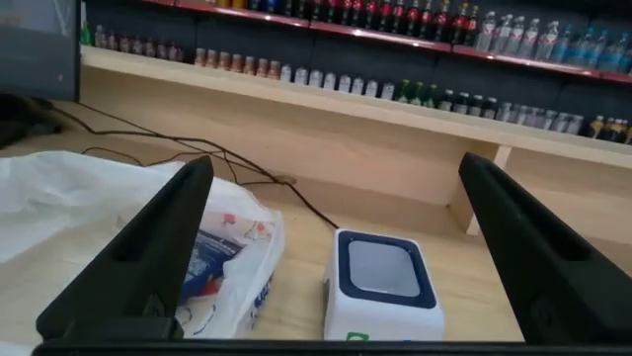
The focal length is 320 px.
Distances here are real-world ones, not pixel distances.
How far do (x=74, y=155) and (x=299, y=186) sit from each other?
14.11 inches

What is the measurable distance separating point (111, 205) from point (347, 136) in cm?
40.4

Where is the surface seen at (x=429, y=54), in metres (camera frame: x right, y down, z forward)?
(0.696, -0.768, 1.979)

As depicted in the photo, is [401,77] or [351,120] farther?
[401,77]

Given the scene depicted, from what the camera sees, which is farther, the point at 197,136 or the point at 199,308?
the point at 197,136

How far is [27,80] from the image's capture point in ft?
1.69

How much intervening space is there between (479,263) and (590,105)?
2025 mm

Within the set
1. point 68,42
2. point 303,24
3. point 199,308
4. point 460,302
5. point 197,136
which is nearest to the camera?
point 199,308

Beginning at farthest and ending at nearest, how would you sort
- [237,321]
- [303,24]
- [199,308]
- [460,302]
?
1. [303,24]
2. [460,302]
3. [199,308]
4. [237,321]

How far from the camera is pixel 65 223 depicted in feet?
1.17

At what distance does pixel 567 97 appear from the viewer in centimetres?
187.1

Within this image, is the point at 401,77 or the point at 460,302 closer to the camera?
the point at 460,302

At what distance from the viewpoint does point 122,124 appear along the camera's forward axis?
666 millimetres

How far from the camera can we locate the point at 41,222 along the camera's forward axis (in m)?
0.33

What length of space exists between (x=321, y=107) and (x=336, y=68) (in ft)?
5.28

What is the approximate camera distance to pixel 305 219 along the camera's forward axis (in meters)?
0.51

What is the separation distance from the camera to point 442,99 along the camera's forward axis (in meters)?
1.81

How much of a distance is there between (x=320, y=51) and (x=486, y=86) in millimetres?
1052

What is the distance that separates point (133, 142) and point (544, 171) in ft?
2.60

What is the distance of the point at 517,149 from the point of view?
1.869ft

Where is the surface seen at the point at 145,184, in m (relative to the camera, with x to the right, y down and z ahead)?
(-0.217, 0.006, 0.413)

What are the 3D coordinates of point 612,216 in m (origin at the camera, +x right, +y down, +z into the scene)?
(0.548, 0.066, 0.595)

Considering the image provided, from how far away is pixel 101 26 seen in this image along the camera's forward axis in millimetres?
1982
